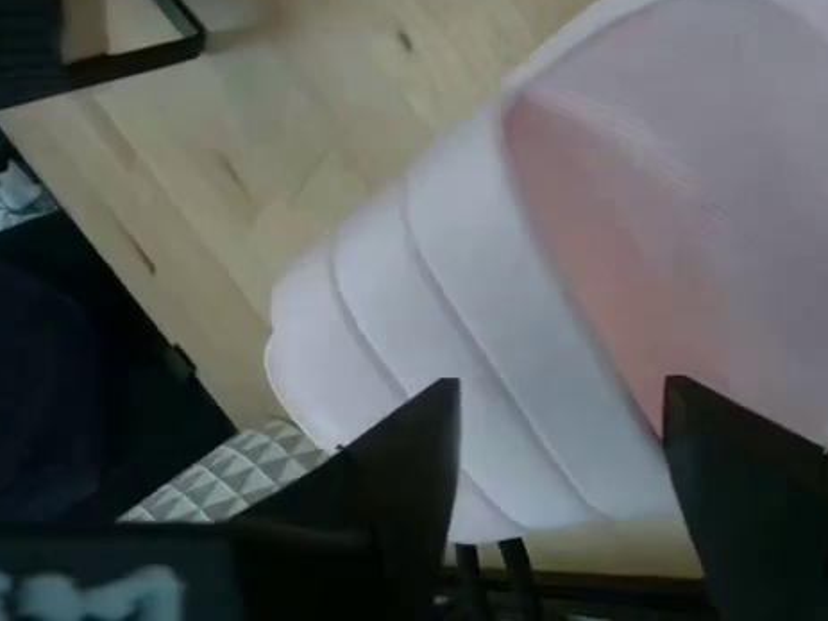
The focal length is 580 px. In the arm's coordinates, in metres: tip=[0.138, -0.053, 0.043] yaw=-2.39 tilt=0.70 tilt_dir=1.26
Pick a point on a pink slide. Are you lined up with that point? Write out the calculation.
Pink slide: at (641, 176)
Going straight down, the gripper lands at: (674, 266)
Gap right in the picture: about -0.005 m
Gap up in the picture: about 0.030 m
Picture right, in the arm's axes = (cos(yaw), sin(yaw)) = (cos(-2.39), sin(-2.39)) = (-0.731, -0.683)
Picture up, in the arm's axes = (-sin(yaw), cos(yaw)) = (0.683, -0.731)
Move = gap right * picture right + gap up * picture up = -0.005 * (-0.731, -0.683) + 0.030 * (0.683, -0.731) = (0.024, -0.019) m
Goal = tip + move = (0.138, -0.053) + (0.024, -0.019) = (0.162, -0.072) m
Distance to move = sqrt(0.024^2 + (-0.019)^2) = 0.031 m
Lined up (within 0.02 m)? 0.031 >= 0.02, so no
